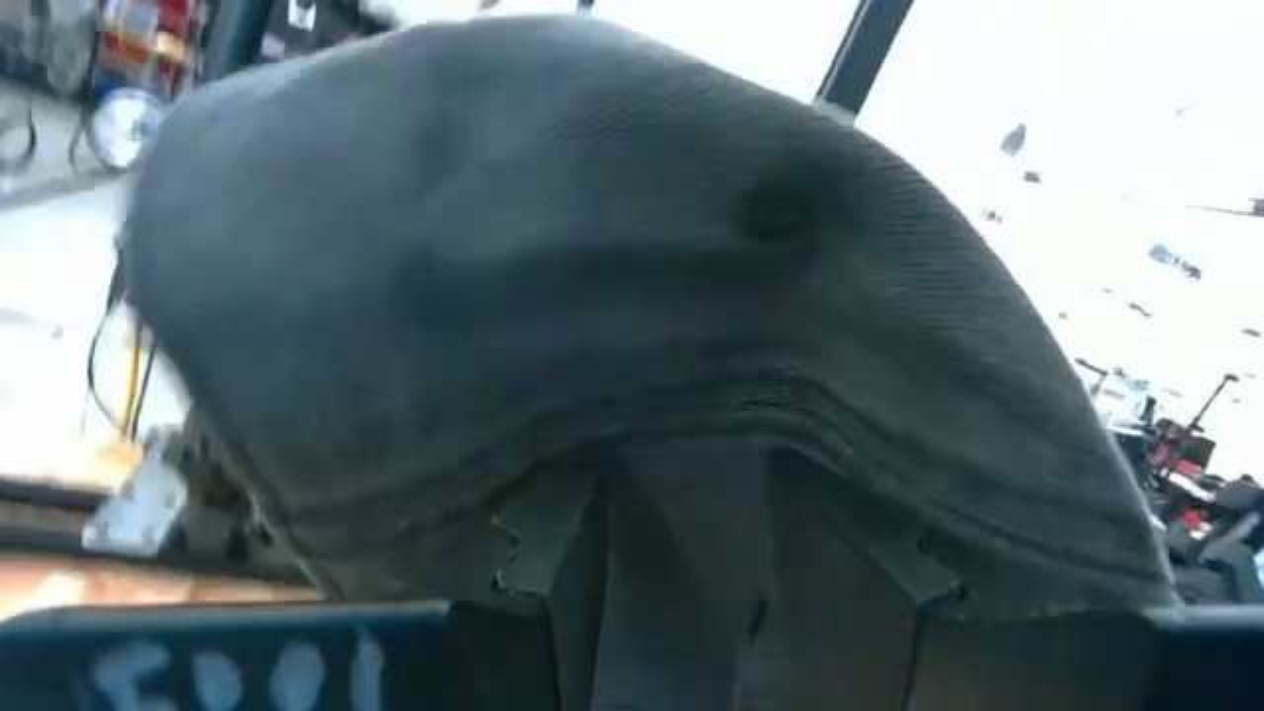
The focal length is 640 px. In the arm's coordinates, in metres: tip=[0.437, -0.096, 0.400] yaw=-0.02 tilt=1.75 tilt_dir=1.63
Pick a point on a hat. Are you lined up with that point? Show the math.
Hat: pixel (591, 315)
Spot straight below the gripper: (646, 581)
Error right in the picture ≈ -0.027 m
Error up in the picture ≈ -0.011 m (measured in the arm's xy plane; from this camera angle, the point appears above the landing spot)
Picture right, in the arm's axes = (cos(yaw), sin(yaw)) = (cos(-0.02), sin(-0.02)) = (1.000, -0.020)
Picture up, in the arm's axes = (-sin(yaw), cos(yaw)) = (0.020, 1.000)
Move = error right × picture right + error up × picture up = -0.027 × (1.000, -0.020) + (-0.011) × (0.020, 1.000) = (-0.027, -0.010) m
New position = tip + move = (0.437, -0.096) + (-0.027, -0.010) = (0.410, -0.106) m
Distance to move = √((-0.027)² + (-0.010)²) = 0.029 m
Lined up (within 0.02 m)? 0.029 ≥ 0.02, so no
